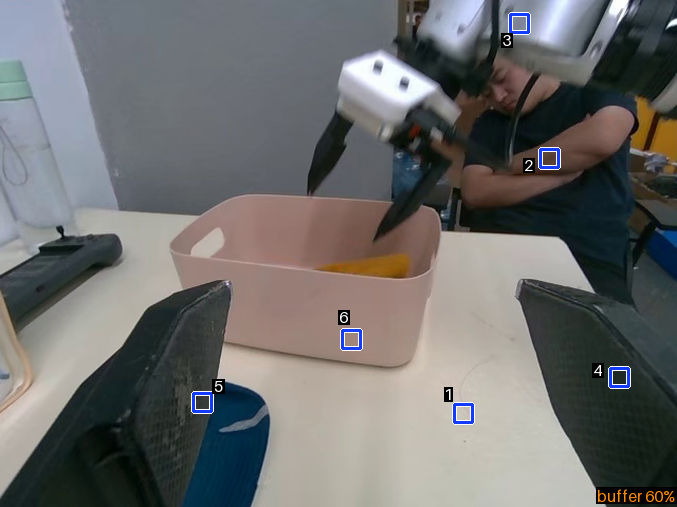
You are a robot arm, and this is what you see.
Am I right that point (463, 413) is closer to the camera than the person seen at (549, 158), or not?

Yes

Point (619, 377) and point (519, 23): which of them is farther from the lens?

Point (519, 23)

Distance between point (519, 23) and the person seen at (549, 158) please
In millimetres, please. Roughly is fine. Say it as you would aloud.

Seven hundred forty-one millimetres

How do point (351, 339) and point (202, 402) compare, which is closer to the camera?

Point (202, 402)

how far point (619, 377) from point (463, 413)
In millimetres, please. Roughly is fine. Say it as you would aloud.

Two hundred seventy-one millimetres

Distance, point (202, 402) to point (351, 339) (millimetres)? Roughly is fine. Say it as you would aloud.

Two hundred sixty-nine millimetres

